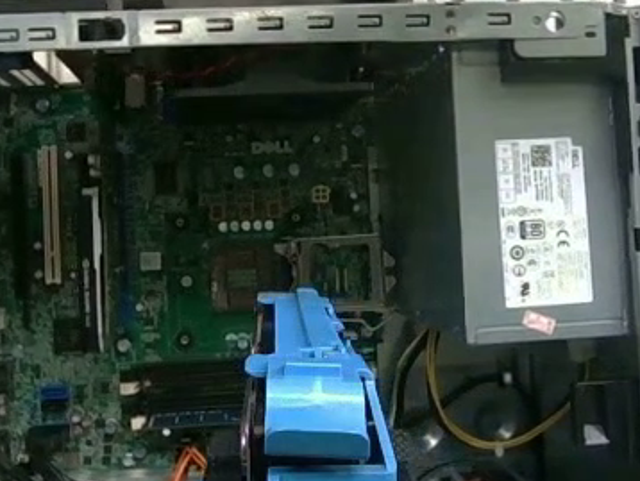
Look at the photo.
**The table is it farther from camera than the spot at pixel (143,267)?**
not in frame

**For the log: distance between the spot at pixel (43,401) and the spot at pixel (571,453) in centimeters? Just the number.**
31.9

